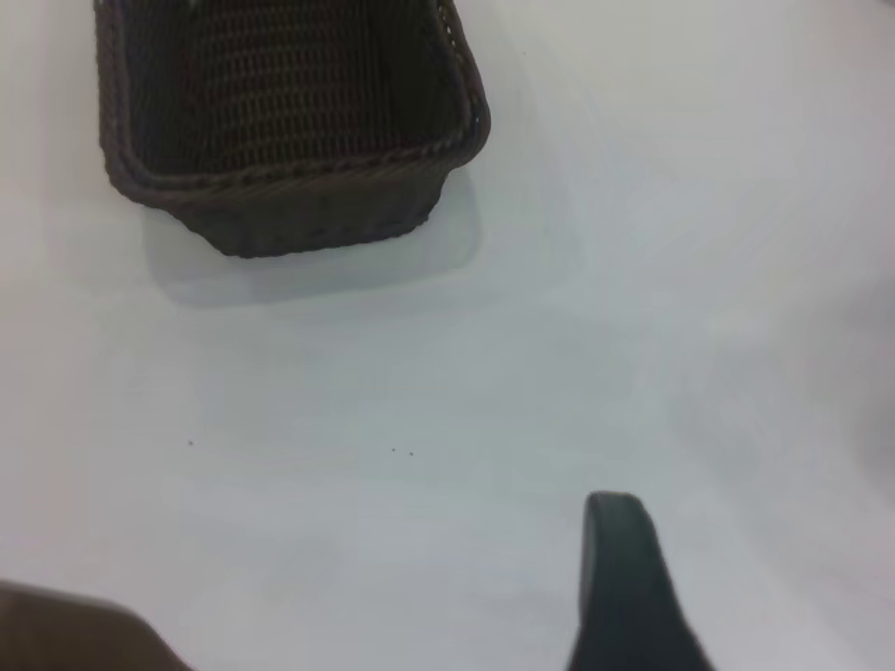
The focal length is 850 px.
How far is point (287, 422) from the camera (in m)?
0.465
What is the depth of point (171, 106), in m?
0.534
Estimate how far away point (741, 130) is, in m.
0.603
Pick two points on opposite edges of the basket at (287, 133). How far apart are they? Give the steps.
True size ≈ 19.9 cm
Opposite edges: (99, 128), (490, 128)
Apparent size = 490 - 99 = 391 px
